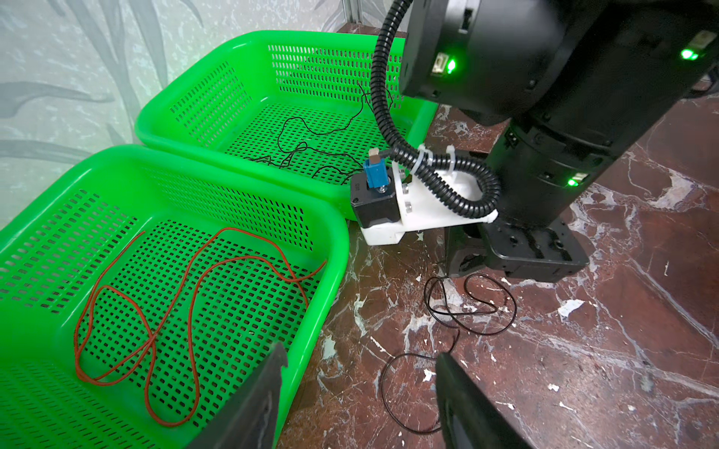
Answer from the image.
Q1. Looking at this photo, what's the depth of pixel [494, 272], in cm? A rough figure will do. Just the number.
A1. 27

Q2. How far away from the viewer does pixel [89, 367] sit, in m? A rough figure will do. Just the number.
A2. 0.28

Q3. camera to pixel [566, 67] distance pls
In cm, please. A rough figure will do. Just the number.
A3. 11

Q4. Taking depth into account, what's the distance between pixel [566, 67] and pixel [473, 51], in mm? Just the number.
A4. 51

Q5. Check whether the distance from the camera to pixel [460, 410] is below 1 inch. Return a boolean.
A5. False

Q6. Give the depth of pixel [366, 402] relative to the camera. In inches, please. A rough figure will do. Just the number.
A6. 9

